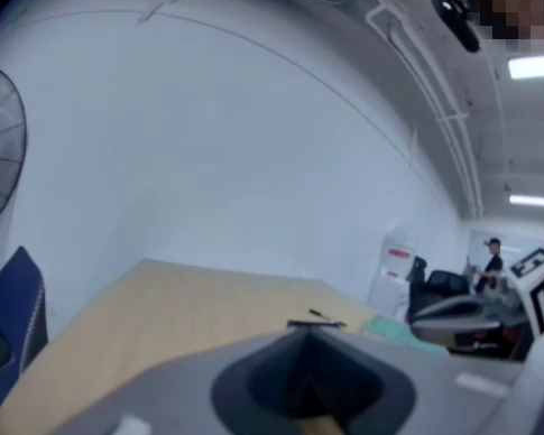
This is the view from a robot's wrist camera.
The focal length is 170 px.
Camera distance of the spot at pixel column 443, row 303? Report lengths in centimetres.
~13.5 centimeters
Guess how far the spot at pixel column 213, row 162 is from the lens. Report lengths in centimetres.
~81.3 centimeters
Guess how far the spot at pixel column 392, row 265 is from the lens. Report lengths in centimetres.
~116.9 centimeters
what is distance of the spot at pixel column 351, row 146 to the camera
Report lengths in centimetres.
~112.4 centimeters
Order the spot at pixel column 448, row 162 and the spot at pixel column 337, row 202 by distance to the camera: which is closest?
The spot at pixel column 337, row 202
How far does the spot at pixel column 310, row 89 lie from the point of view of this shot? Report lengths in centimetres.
~99.5 centimeters
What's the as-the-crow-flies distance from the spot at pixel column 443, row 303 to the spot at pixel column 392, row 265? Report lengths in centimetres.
~133.1 centimeters
